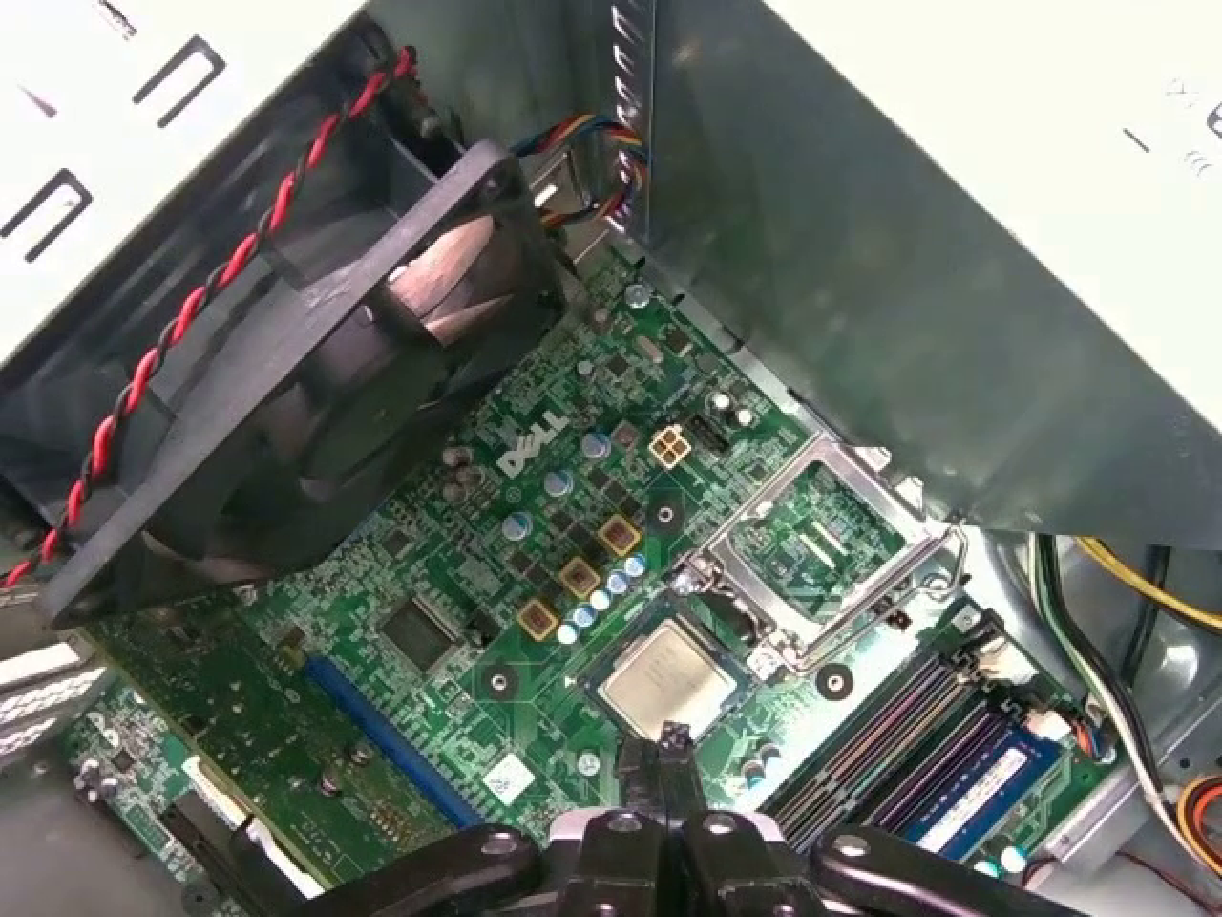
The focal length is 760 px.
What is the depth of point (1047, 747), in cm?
21.3
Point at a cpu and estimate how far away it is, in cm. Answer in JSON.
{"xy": [667, 681], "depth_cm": 23.5}
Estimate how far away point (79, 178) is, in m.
0.09
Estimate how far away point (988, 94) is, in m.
0.10
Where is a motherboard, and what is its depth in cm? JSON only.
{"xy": [308, 660], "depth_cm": 23.7}
